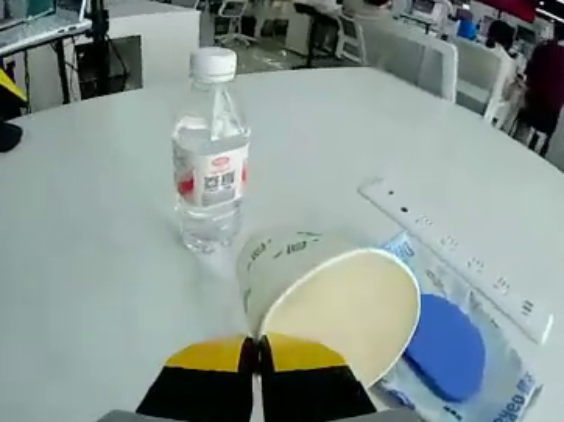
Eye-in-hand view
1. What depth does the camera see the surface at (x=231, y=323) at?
251 millimeters
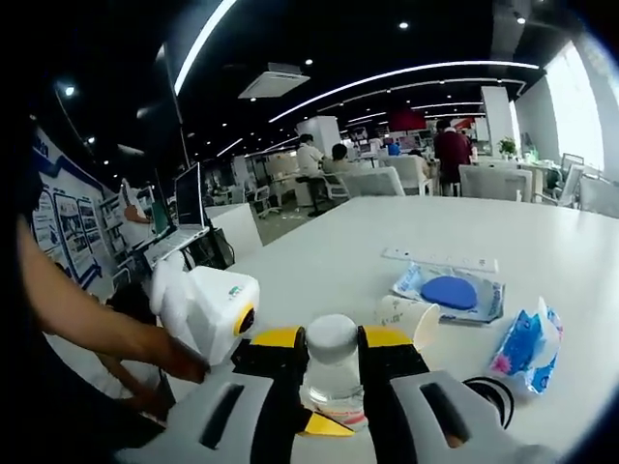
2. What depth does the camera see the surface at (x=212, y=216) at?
1971 millimeters
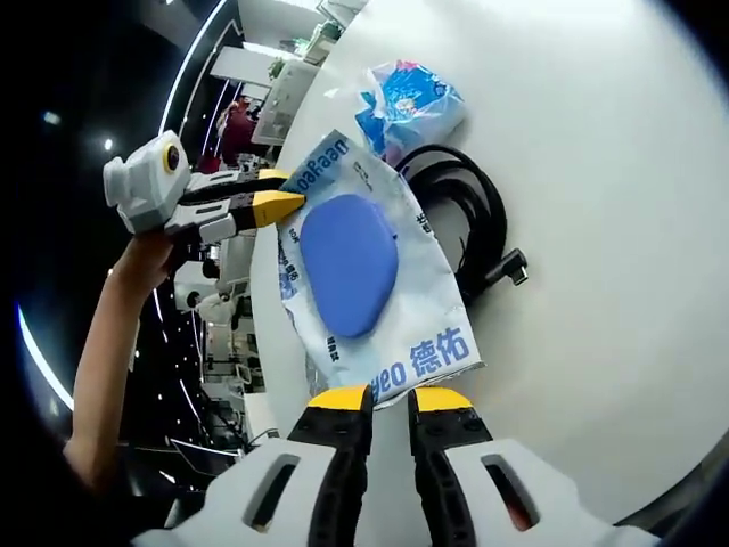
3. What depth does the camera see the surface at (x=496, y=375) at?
134 millimeters
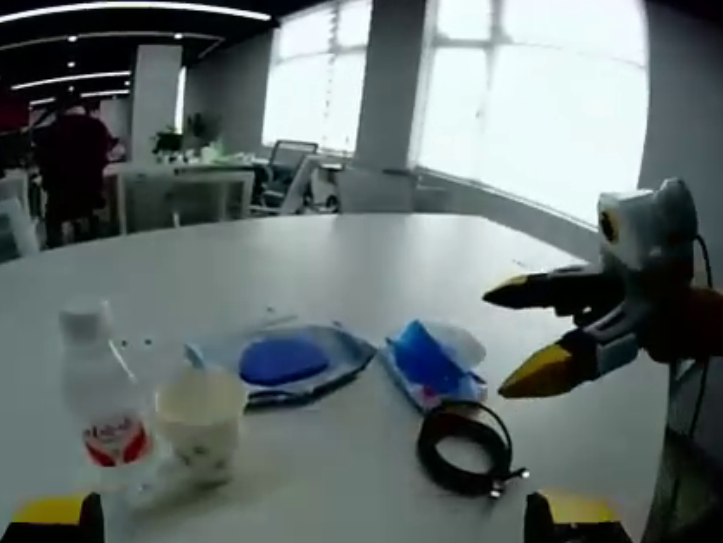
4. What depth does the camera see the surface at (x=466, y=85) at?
2466 millimeters
